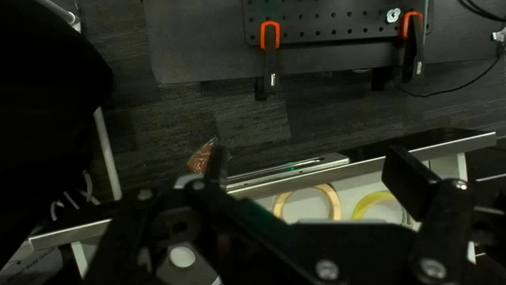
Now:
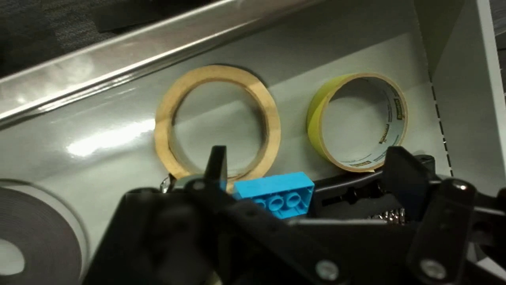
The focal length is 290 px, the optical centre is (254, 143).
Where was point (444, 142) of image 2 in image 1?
hidden
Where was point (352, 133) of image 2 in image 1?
hidden
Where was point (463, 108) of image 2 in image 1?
hidden
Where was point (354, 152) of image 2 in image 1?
hidden
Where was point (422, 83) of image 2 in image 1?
hidden
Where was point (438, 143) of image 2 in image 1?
hidden
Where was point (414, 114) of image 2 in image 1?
hidden
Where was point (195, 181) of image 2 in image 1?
on the gripper
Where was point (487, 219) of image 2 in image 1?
on the gripper
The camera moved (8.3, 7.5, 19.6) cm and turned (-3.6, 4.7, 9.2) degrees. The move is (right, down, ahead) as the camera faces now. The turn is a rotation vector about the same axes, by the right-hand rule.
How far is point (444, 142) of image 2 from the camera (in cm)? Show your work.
Match in image 1: hidden, so can't triangulate
Estimated depth ~ 27.3 cm
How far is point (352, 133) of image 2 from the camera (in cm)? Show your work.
Match in image 1: hidden, so can't triangulate
Estimated depth ~ 25.8 cm
